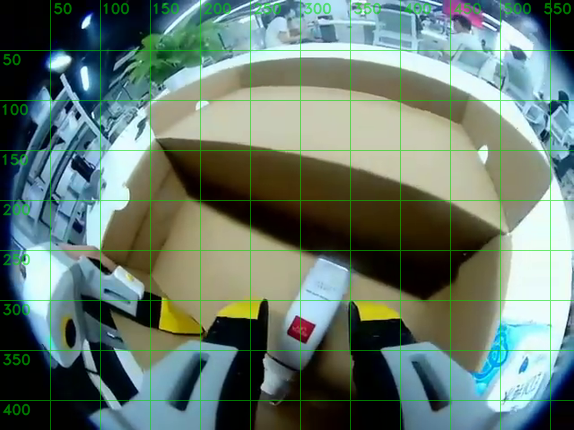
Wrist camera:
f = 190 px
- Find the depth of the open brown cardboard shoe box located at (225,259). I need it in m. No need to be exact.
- The open brown cardboard shoe box located at (225,259) has a depth from the camera of 0.18 m.
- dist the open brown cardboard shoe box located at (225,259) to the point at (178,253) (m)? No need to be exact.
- A string stretched from the open brown cardboard shoe box located at (225,259) to the point at (178,253) would measure 0.08 m.
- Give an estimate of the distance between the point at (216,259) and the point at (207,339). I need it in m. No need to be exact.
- Going straight from the point at (216,259) to the point at (207,339) covers 0.13 m.
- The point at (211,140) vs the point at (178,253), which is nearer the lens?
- Between the point at (178,253) and the point at (211,140), the nearer to the camera turns out to be the point at (211,140).
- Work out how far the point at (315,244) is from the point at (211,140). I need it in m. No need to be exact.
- The segment joining the point at (315,244) and the point at (211,140) has a length of 0.12 m.
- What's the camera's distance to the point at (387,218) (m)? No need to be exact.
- The point at (387,218) lies at roughly 0.11 m from the camera.
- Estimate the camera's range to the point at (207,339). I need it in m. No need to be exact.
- The point at (207,339) appears at a camera distance of 0.06 m.
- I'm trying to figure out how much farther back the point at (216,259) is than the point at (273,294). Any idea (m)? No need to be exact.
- Along the optical axis, the point at (216,259) lies beyond the point at (273,294) by 0.03 m.
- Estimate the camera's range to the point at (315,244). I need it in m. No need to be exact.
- From the viewpoint of this photo, the point at (315,244) is 0.17 m away.
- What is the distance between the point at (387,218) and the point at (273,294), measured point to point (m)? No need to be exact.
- From the point at (387,218) to the point at (273,294) it is 0.11 m.
